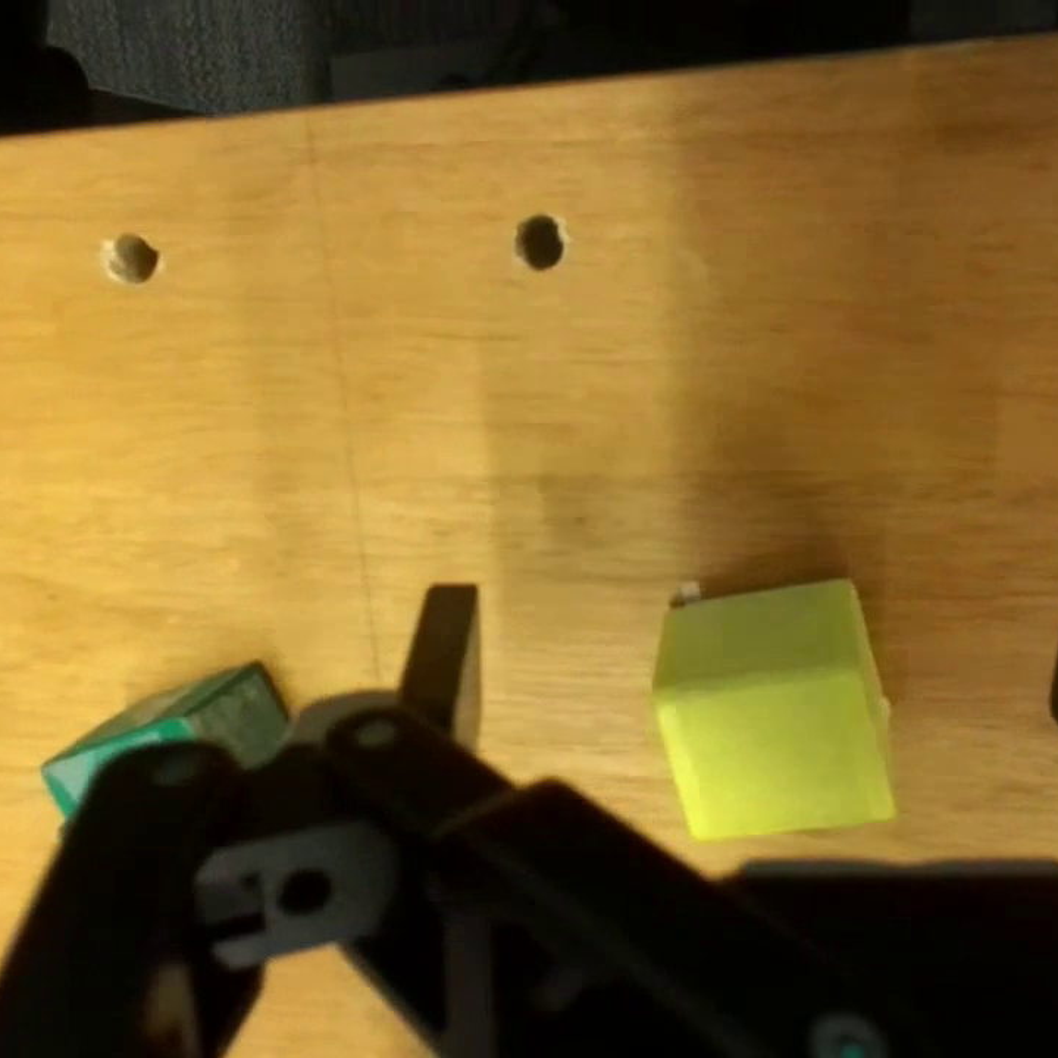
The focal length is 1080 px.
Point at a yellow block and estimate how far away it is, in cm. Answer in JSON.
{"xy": [778, 735], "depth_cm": 16.6}
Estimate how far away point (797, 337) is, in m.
0.183
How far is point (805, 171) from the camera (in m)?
0.176
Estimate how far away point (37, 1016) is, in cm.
7.7
